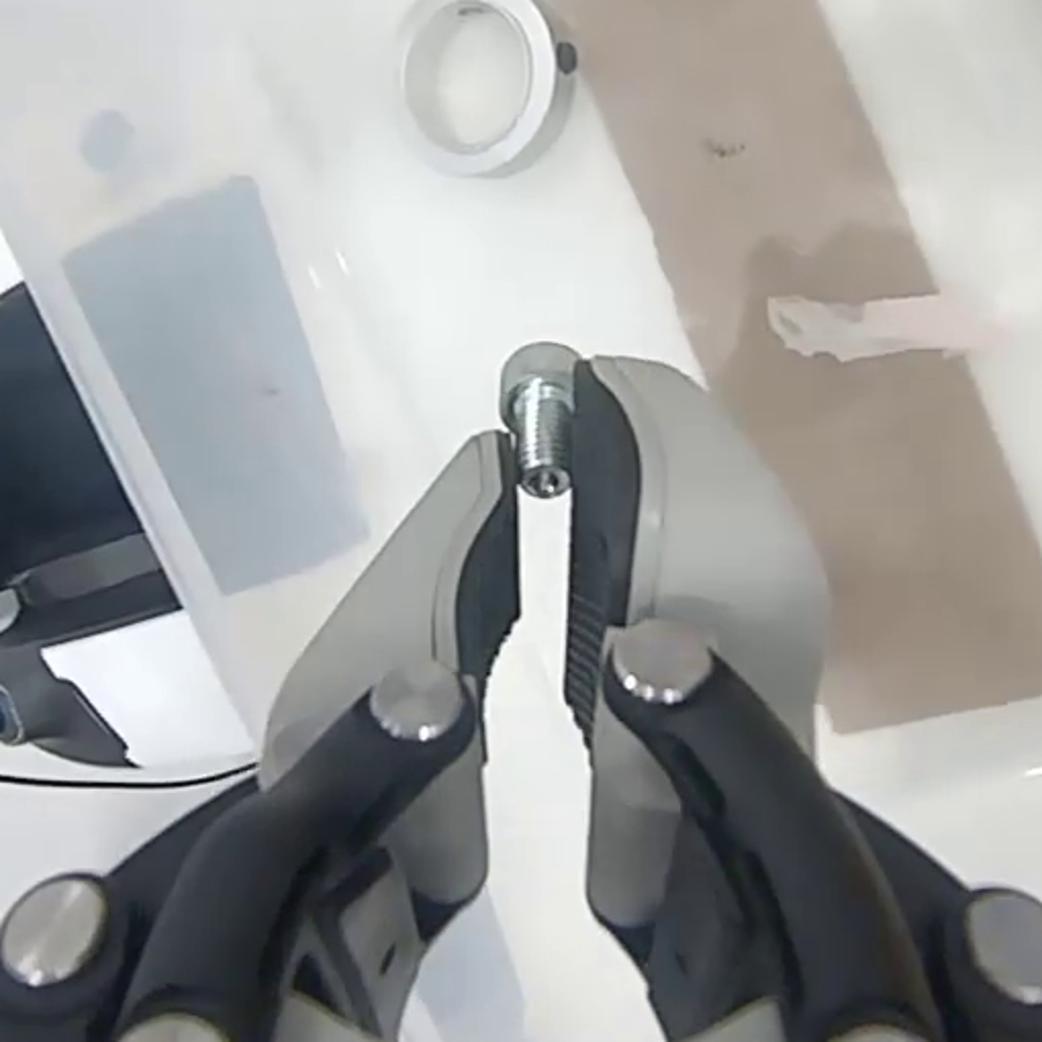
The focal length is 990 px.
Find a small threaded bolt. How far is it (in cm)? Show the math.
Location: (542, 374)
Endpoints: (532, 495), (540, 344)
Apparent span = √((540 − 532)² + (495 − 344)²) = 151 px
Actual span ≈ 1.9 cm
Depth = focal length × actual span ÷ apparent span = 990 × 1.9 ÷ 151 = 12.5 cm
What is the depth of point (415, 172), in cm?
27.5
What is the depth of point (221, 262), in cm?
26.8
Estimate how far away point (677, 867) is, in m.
0.087
